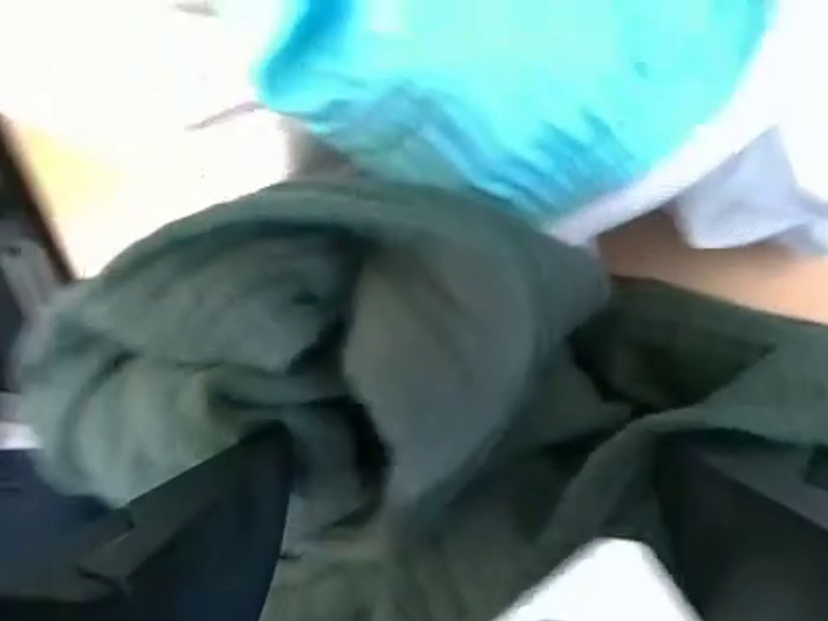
How much should the hand move up or down, in its own frame, to line up with the dark green garment seen at (445, 350)?
0.8 in up
Looking at the image, how far left or right of the fingertips is the dark green garment seen at (445, 350)?
0.3 in left
I want to know how far the dark green garment seen at (445, 350) is from the camera.
1. 2.0 in
2. 0.9 in
3. 0.5 in
4. 4.0 in
4
